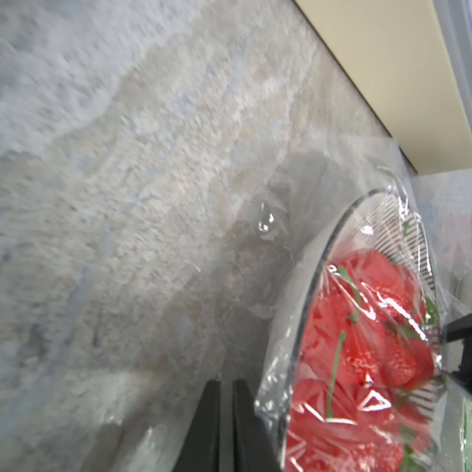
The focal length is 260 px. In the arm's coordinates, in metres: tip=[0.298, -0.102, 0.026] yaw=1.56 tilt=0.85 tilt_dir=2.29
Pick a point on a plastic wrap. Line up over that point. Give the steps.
Plastic wrap: at (350, 392)
Where the gripper would land: (205, 376)
Error right in the image ≈ 0.061 m
Error up in the image ≈ -0.014 m
Image right, in the arm's axes = (cos(yaw), sin(yaw)) = (cos(1.56), sin(1.56)) = (0.011, 1.000)
Image up, in the arm's axes = (-sin(yaw), cos(yaw)) = (-1.000, 0.011)
Move = error right * image right + error up * image up = 0.061 * (0.011, 1.000) + (-0.014) * (-1.000, 0.011) = (0.015, 0.061) m
Goal = tip + move = (0.298, -0.102) + (0.015, 0.061) = (0.313, -0.041) m
Length of the move = sqrt(0.015^2 + 0.061^2) = 0.063 m
Lined up to begin with (within 0.02 m)? 0.063 >= 0.02, so no
